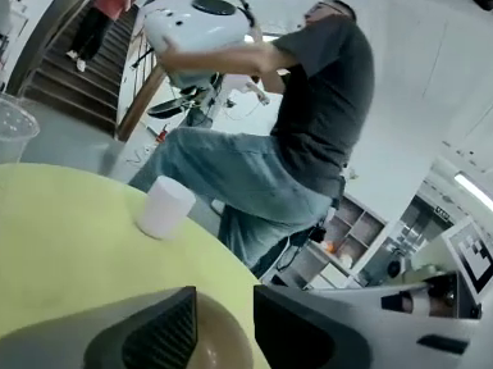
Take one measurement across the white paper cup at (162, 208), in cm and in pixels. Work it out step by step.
Actual span: about 7.5 cm
Opposite edges: (145, 199), (183, 220)
Apparent span = sqrt((183 - 145)^2 + (220 - 199)^2) = 43 px
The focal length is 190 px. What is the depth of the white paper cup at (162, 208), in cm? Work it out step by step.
Depth = focal length * actual span / apparent span = 190 * 7.5 / 43 = 33.1 cm
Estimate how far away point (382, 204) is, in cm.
163.5
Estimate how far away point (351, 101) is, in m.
0.437
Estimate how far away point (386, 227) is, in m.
1.535
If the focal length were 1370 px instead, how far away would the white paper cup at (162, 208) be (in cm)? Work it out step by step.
Depth = focal length * actual span / apparent span = 1370 * 7.5 / 43 = 239.0 cm
